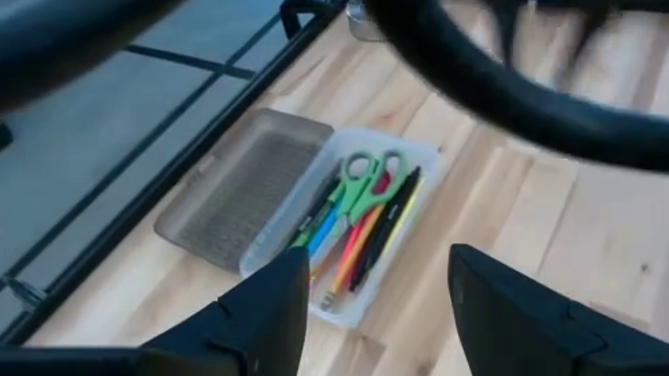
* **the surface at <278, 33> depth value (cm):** 255.5
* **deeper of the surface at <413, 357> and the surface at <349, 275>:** surface at <349, 275>
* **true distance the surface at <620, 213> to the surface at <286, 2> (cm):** 61.5
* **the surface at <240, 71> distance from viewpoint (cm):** 238.9
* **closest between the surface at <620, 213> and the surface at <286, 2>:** surface at <620, 213>
